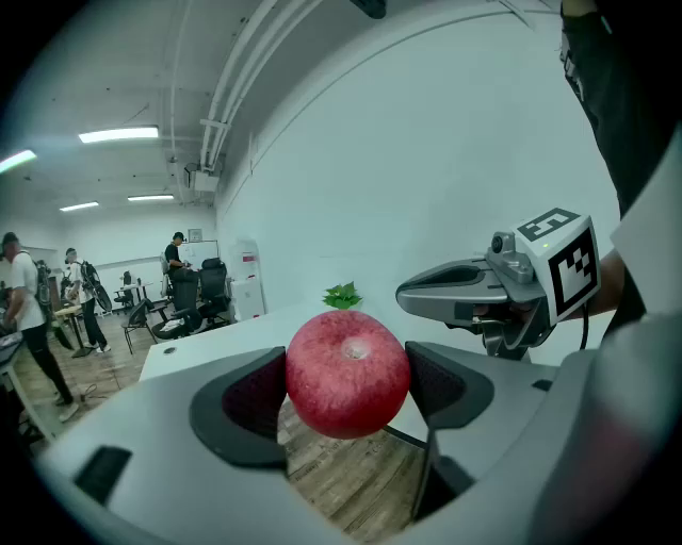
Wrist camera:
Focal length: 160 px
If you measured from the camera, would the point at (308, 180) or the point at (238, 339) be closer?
the point at (238, 339)
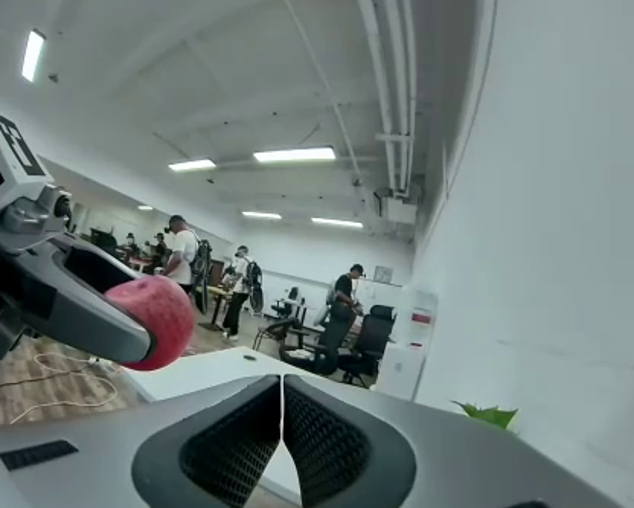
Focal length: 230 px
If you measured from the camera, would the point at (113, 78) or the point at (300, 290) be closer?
the point at (113, 78)
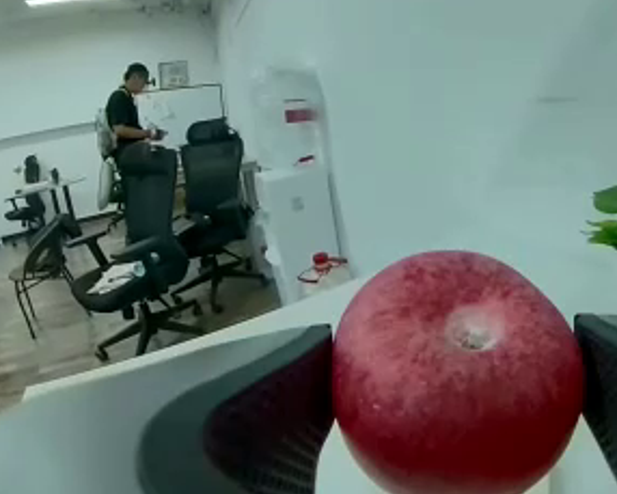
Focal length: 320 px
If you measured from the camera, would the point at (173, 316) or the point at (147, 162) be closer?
the point at (147, 162)
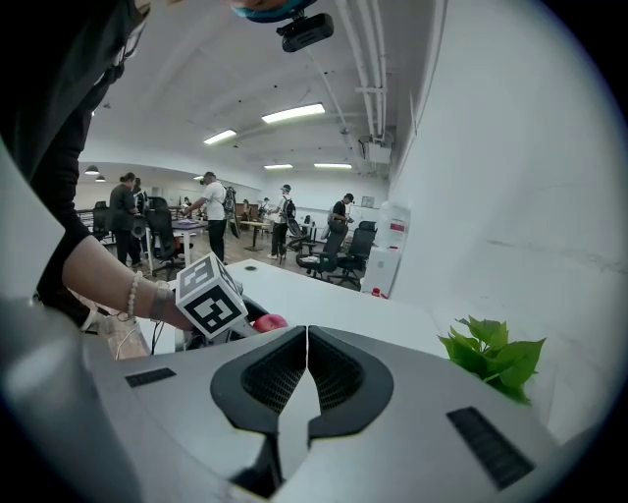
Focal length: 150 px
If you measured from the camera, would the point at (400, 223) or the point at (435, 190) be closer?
the point at (435, 190)
